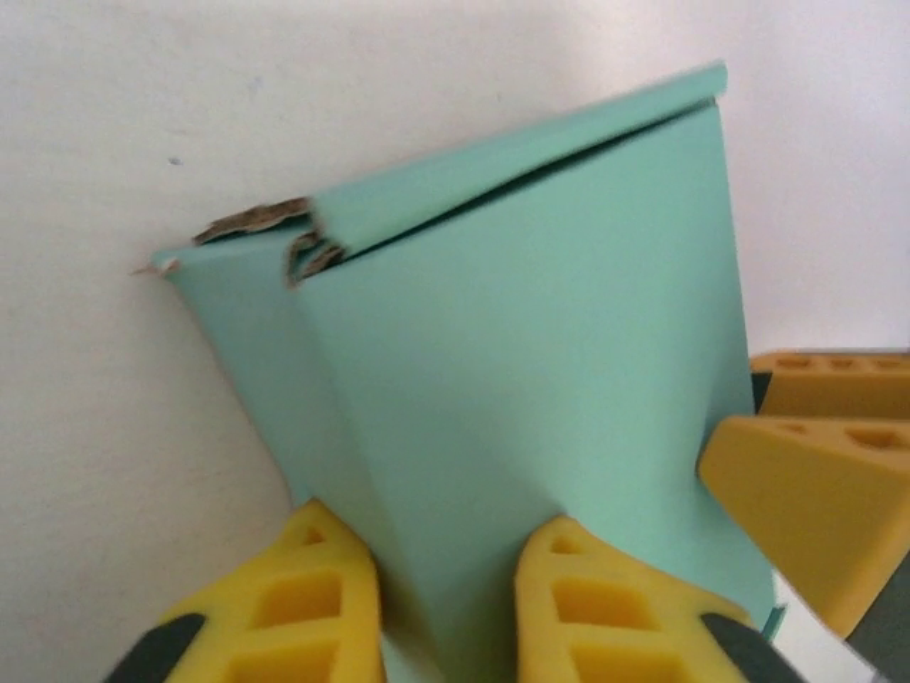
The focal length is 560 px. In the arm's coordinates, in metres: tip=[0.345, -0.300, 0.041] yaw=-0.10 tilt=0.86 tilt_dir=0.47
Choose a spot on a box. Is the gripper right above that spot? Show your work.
Box: pixel (541, 315)
Going straight down, the gripper lands at: (377, 512)
Offset right in the image ≈ 0.000 m
Offset up in the image ≈ 0.038 m
Image right, in the arm's axes = (cos(yaw), sin(yaw)) = (cos(-0.10), sin(-0.10)) = (0.995, -0.100)
Image up, in the arm's axes = (-sin(yaw), cos(yaw)) = (0.100, 0.995)
Move = offset right × image right + offset up × image up = 0.000 × (0.995, -0.100) + 0.038 × (0.100, 0.995) = (0.004, 0.038) m
Goal = tip + move = (0.345, -0.300) + (0.004, 0.038) = (0.349, -0.262) m
Length of the move = √(0.004² + 0.038²) = 0.038 m
Lined up (within 0.02 m)? 0.038 ≥ 0.02, so no
